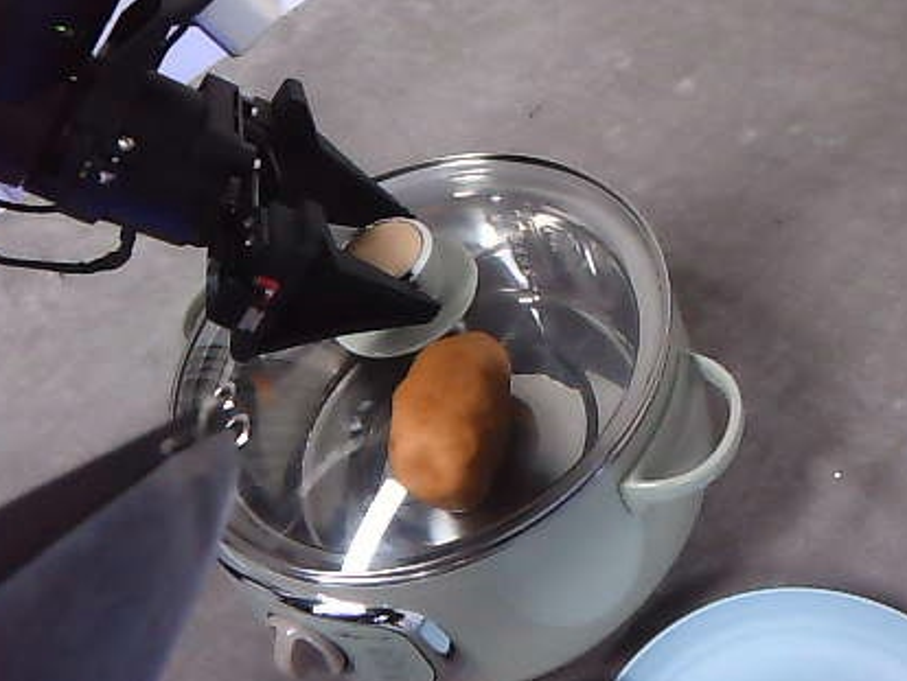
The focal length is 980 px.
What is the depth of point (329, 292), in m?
0.399
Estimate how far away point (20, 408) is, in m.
0.675
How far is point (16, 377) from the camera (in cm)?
69.6
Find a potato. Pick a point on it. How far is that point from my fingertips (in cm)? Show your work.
Where the fingertips would meet: pixel (584, 428), depth ≈ 13.4 cm
Potato: pixel (452, 417), depth ≈ 46.7 cm
Ahead = object depth - fingertip depth = 46.7 - 13.4 = 33.3 cm
Right of the fingertips ≈ -6.3 cm
Down from the fingertips ≈ 5.9 cm
Distance = √(ahead² + right² + down²) = √(33.3² + (-6.3)² + 5.9²) = 34.4 cm
